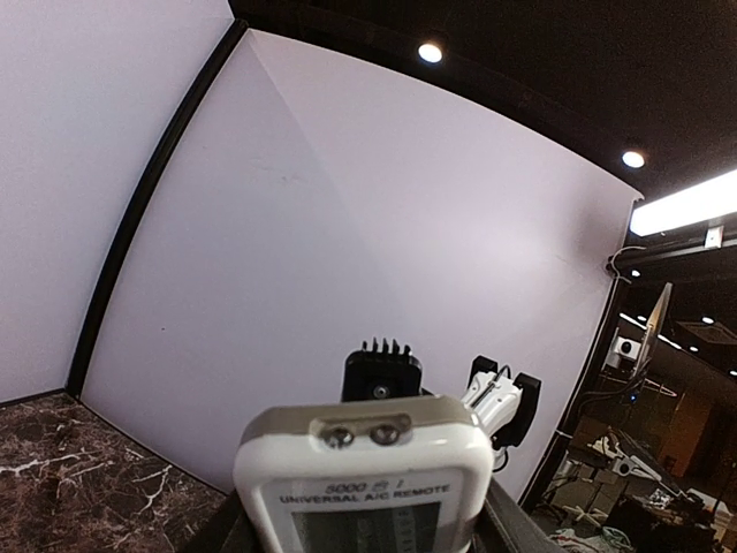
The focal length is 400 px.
> distance camera the surface at (614,144)
Use cm. Tell me briefly.
Estimated at 235.2 centimetres.
> When you look at this photo, can you tell me which of the two, the surface at (70,254) or the surface at (220,480), is positioned farther away from the camera that took it? Answer in a sentence.
The more distant is the surface at (220,480).
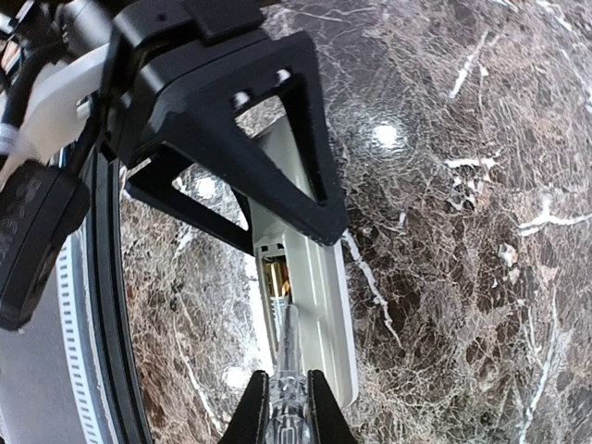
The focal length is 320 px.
> distance camera the surface at (229,30)
Use cm. Tell me briefly.
Estimated at 8.1 centimetres.
> When you look at this photo, can you tell me which of the two, the surface at (279,413) or the surface at (530,400), is positioned farther away from the camera that took it? Answer in a sentence.
The more distant is the surface at (530,400).
